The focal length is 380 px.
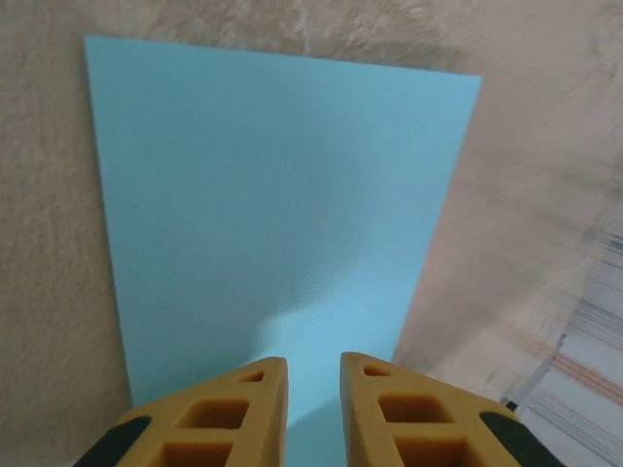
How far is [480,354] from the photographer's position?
28.1 cm

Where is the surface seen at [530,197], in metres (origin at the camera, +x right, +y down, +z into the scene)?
(0.117, -0.019, 0.204)

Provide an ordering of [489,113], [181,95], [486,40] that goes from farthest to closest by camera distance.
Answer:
[489,113], [486,40], [181,95]

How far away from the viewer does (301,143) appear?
8.1 cm

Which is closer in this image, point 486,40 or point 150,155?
point 150,155

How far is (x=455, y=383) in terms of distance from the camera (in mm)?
264

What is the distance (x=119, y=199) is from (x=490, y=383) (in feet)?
1.247

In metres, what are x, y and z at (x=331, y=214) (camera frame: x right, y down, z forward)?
(0.005, -0.005, 0.097)

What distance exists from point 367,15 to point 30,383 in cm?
9.4

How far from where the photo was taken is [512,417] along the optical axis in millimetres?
62

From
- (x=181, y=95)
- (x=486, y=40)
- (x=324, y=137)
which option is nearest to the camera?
(x=181, y=95)

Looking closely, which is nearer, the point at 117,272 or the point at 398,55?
the point at 117,272

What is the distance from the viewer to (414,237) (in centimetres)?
13.1

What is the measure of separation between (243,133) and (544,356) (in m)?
0.626

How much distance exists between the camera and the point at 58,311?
0.204ft

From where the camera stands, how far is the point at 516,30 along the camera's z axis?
0.401ft

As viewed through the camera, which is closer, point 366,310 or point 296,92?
point 296,92

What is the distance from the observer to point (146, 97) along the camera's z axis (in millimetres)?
57

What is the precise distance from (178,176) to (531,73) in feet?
0.460

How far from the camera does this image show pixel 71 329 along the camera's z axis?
0.065m

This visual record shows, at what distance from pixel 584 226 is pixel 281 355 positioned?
1.151ft

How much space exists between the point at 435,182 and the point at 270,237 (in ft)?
0.214

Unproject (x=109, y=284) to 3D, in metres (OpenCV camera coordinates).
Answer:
(-0.035, 0.009, 0.066)
